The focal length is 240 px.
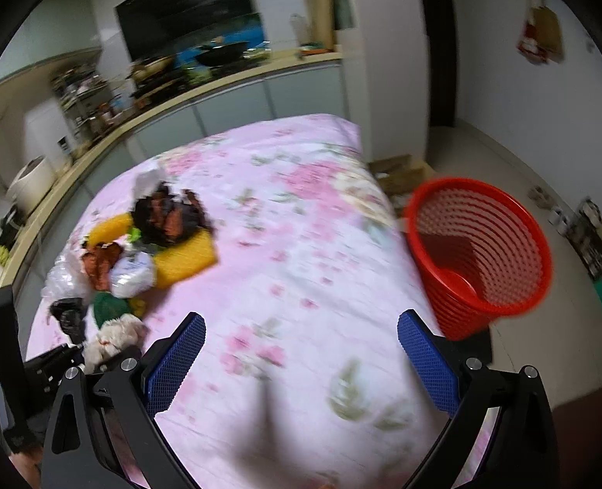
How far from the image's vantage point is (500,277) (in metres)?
0.267

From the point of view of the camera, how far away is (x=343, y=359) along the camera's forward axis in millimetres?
148

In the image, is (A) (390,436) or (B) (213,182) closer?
(A) (390,436)

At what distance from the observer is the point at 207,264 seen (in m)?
0.230

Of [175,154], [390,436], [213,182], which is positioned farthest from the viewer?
[175,154]

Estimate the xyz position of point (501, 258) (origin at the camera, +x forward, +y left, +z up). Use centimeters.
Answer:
(26.5, -30.2, -1.9)

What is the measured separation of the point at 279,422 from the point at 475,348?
339 millimetres

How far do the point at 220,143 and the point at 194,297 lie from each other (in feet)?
1.151

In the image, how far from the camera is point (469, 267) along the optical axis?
33.8 cm

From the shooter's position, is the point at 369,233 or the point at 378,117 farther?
the point at 378,117

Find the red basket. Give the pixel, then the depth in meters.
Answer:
(478, 266), 0.319 meters

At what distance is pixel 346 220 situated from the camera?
23.0 centimetres

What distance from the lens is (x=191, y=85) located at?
1019mm

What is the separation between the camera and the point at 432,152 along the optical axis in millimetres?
1493

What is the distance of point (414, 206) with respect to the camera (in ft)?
0.824

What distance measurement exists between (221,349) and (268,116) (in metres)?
1.147

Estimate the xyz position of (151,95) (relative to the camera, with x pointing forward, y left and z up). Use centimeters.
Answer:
(98.4, 87.2, 87.4)

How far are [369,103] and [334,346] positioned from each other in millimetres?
987
